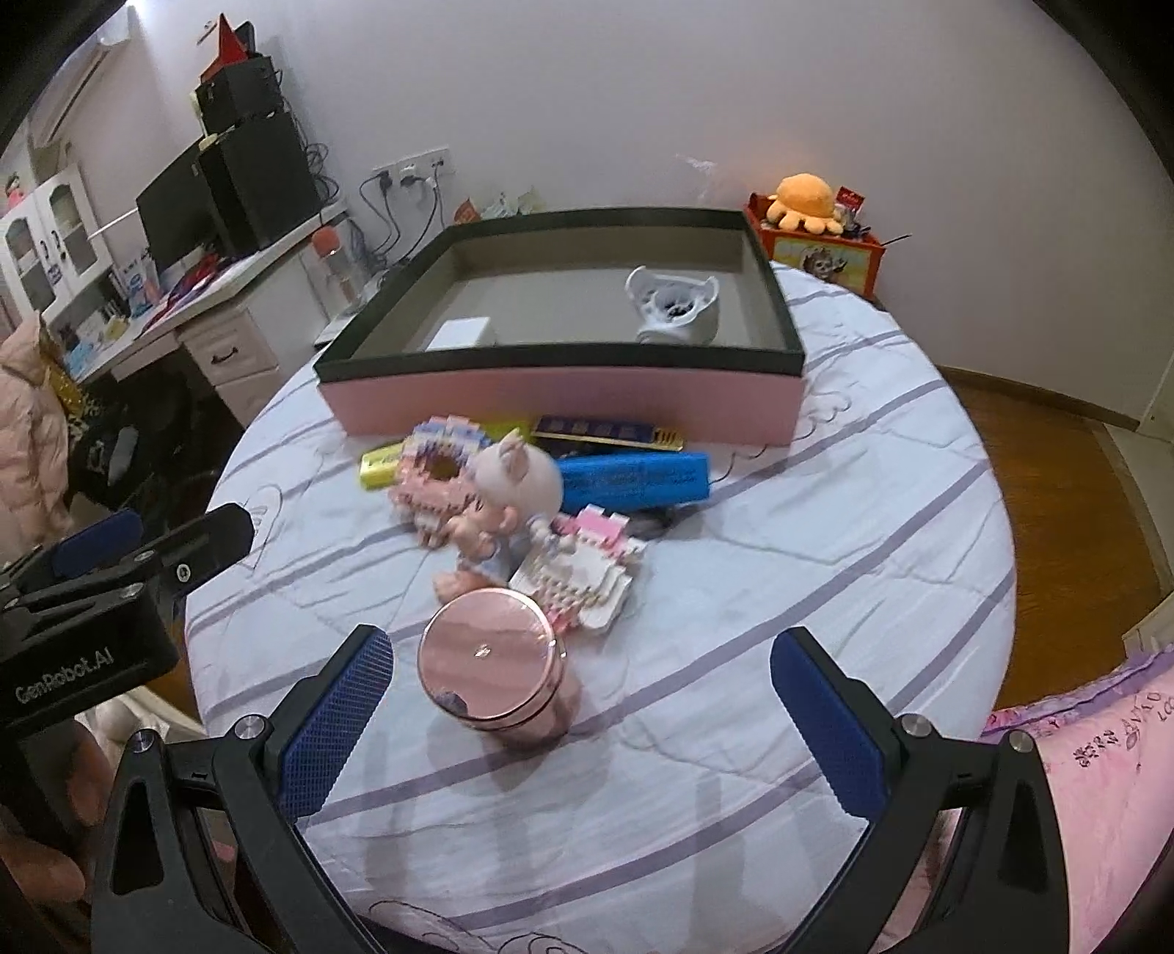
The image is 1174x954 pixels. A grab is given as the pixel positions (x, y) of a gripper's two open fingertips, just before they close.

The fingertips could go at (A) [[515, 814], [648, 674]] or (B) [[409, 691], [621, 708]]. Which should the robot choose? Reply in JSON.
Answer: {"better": "B", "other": "slips"}

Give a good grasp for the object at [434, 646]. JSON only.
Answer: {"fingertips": [[446, 742], [575, 616]]}

